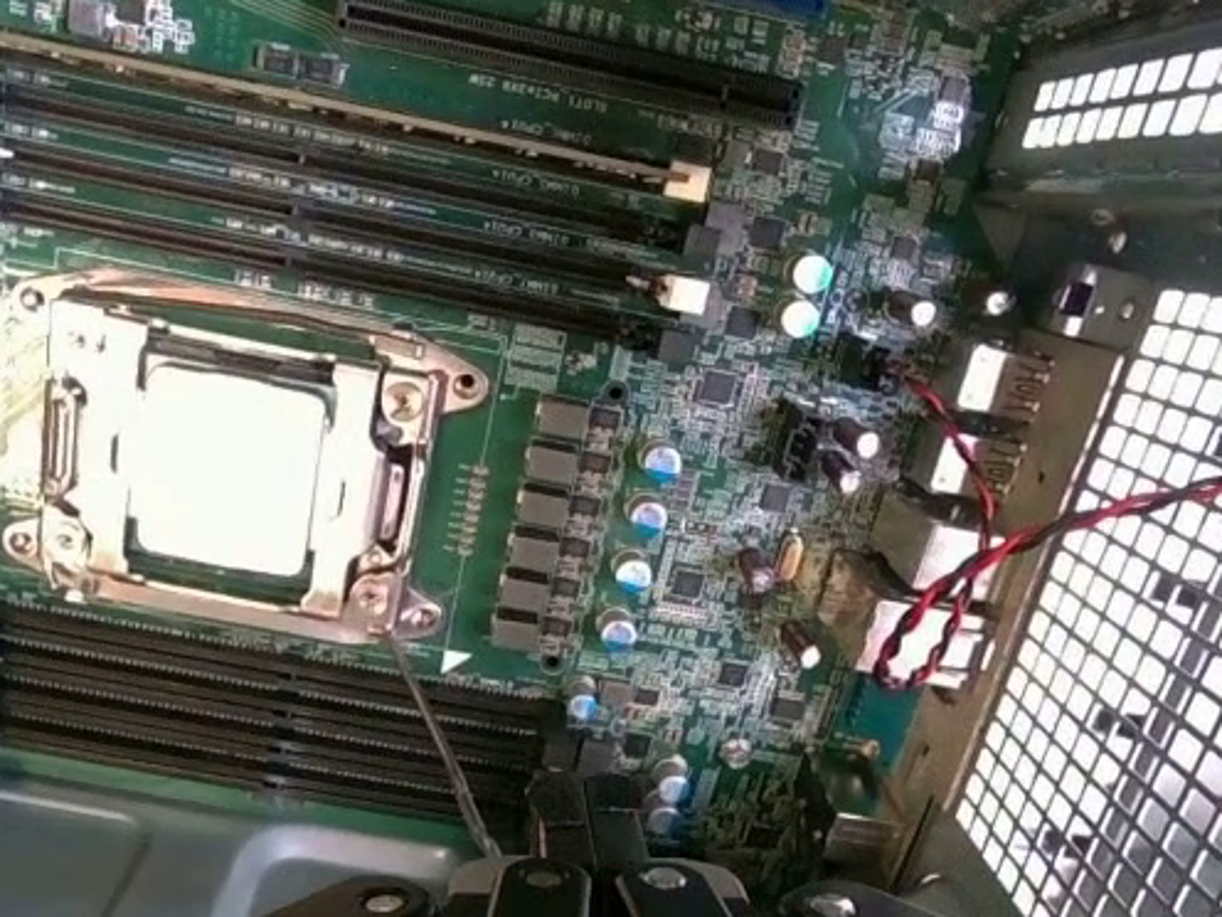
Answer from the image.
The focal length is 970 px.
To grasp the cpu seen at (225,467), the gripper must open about 40 mm.
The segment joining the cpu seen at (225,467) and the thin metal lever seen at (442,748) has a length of 83 mm.
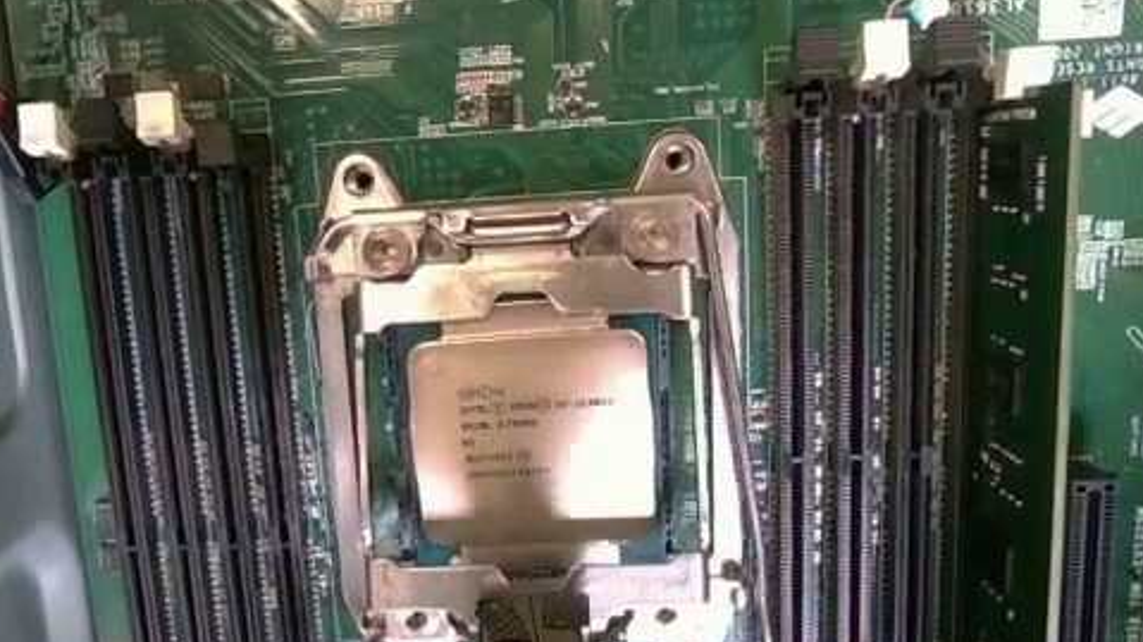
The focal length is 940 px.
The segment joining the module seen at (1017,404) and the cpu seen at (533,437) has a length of 77 mm.
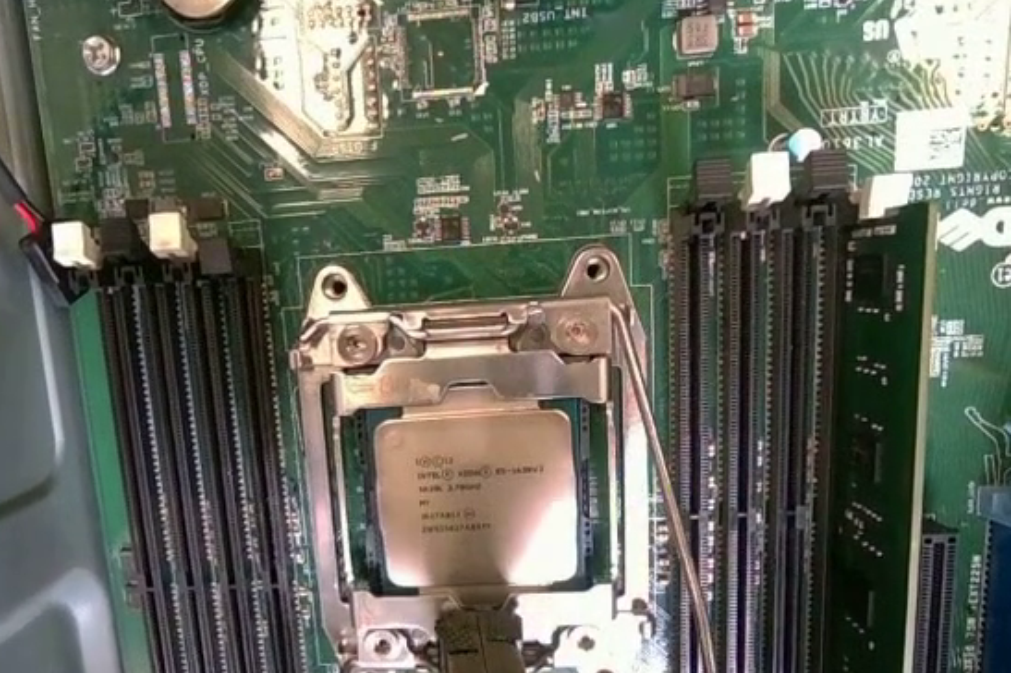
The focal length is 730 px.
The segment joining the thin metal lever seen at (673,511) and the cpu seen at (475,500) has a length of 44 mm.
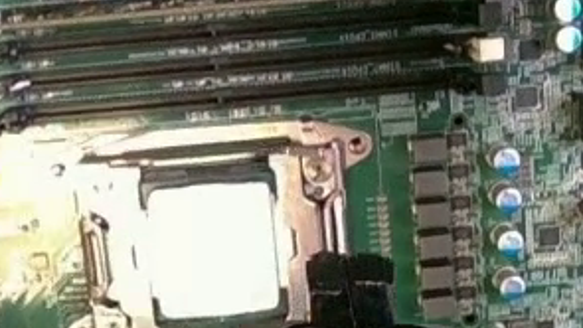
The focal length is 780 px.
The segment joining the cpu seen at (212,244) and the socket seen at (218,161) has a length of 26 mm.
